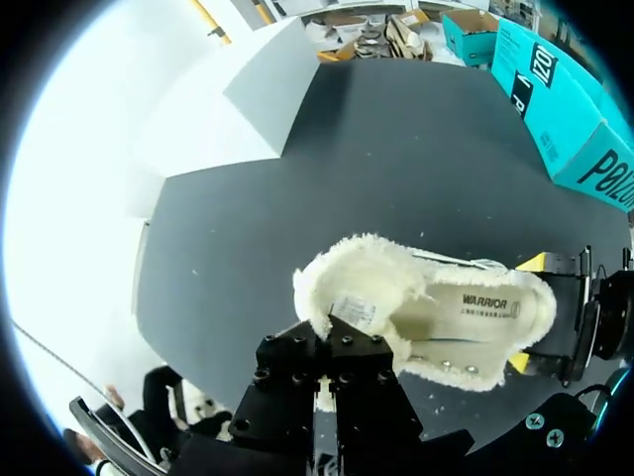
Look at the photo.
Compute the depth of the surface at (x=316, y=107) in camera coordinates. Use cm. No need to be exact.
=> The camera is 30 cm from the surface at (x=316, y=107).
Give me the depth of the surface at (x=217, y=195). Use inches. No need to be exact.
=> 13 in, roughly.
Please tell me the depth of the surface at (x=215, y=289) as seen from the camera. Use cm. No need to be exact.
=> 28 cm from the camera.
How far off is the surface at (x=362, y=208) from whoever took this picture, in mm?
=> It's roughly 235 mm from the lens.
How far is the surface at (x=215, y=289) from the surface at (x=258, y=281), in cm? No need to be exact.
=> Looks like 8 cm.
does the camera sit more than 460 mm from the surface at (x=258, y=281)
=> nope
